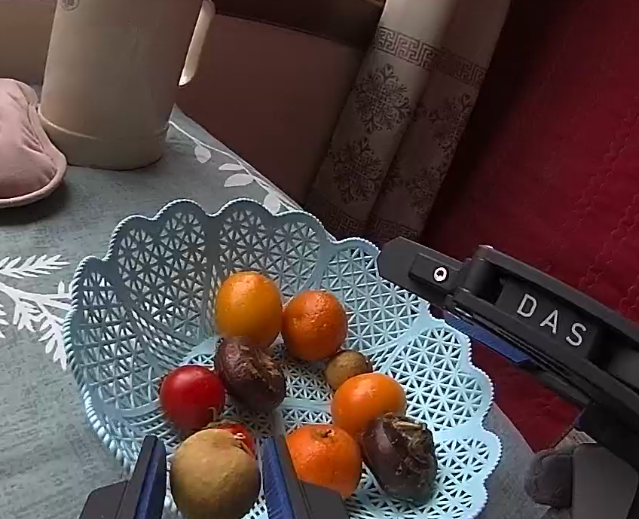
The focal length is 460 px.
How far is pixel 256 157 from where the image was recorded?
2.945ft

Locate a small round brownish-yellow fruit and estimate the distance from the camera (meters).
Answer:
[215,486], 0.098 meters

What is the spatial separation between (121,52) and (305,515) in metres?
0.354

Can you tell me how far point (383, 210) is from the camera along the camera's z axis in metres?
1.012

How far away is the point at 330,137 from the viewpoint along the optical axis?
1.035 meters

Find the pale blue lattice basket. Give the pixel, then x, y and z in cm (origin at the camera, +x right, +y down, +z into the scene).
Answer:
(144,279), at (-9.0, 0.9, 22.8)

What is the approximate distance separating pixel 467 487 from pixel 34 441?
0.644 feet

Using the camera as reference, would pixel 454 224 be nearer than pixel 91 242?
No

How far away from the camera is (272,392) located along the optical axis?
209mm

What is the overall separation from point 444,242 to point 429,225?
56mm

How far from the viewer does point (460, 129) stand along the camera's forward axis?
0.951 meters

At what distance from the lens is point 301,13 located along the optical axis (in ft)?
2.464

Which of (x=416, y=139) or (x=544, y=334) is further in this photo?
(x=416, y=139)

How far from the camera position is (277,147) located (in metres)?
0.924

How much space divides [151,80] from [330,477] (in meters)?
0.329

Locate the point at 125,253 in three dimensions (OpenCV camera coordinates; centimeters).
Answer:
(-9.5, -0.5, 21.5)

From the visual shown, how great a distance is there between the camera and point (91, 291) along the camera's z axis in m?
0.184

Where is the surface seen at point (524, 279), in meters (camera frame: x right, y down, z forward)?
(0.059, 0.004, 0.124)

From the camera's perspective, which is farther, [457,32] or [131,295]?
[457,32]
